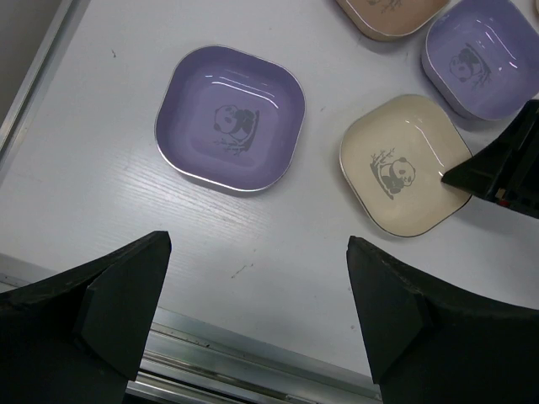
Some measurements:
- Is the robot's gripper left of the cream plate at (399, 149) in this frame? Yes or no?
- yes
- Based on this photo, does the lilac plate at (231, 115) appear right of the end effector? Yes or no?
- no
